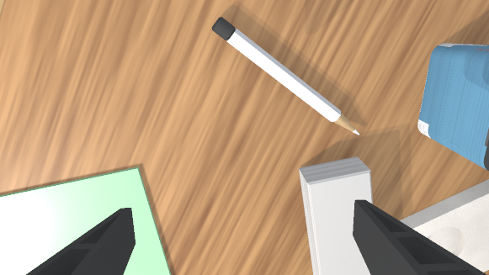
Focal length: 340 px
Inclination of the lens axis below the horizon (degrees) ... 69
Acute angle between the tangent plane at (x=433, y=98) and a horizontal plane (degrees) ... 90
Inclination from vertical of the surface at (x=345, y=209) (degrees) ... 90
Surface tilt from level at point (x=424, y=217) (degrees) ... 90
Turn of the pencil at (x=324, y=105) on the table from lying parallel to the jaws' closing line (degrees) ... 39
